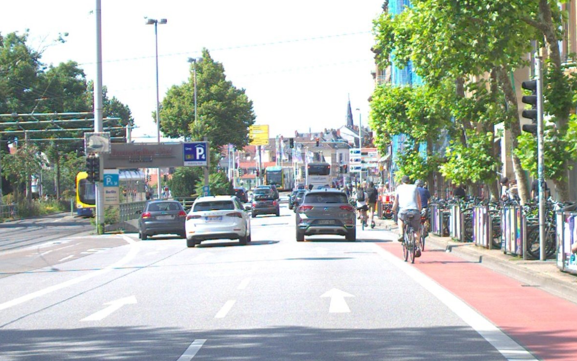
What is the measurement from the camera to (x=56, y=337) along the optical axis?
1758 cm

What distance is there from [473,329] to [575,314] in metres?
2.15

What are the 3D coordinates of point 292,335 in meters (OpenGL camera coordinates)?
(0.04, -1.53, -16.77)

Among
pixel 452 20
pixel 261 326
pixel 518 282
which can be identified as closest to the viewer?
pixel 261 326

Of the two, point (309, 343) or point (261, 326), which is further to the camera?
point (261, 326)

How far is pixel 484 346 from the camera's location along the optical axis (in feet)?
50.5

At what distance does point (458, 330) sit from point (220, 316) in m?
3.65

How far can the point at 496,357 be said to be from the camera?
1444cm

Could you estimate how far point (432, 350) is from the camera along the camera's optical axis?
15.1 meters

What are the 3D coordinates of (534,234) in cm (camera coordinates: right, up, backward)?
(475, -104, -3241)

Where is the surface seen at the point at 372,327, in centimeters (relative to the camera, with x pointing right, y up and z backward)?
(88, -154, -1772)

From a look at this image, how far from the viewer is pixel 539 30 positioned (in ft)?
118

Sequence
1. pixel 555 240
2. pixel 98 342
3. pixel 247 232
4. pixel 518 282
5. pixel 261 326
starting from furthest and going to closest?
1. pixel 247 232
2. pixel 555 240
3. pixel 518 282
4. pixel 261 326
5. pixel 98 342

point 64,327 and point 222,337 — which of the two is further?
point 64,327

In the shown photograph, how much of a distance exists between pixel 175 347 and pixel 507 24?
20443 millimetres

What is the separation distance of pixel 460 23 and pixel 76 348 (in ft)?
66.7

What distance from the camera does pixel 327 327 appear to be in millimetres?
17771

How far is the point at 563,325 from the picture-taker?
1776 cm

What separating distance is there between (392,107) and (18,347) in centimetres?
5804

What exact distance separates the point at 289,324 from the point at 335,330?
987mm

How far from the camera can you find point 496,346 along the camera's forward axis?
604 inches

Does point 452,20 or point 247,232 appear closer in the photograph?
point 452,20

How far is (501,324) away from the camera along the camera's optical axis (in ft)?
58.6
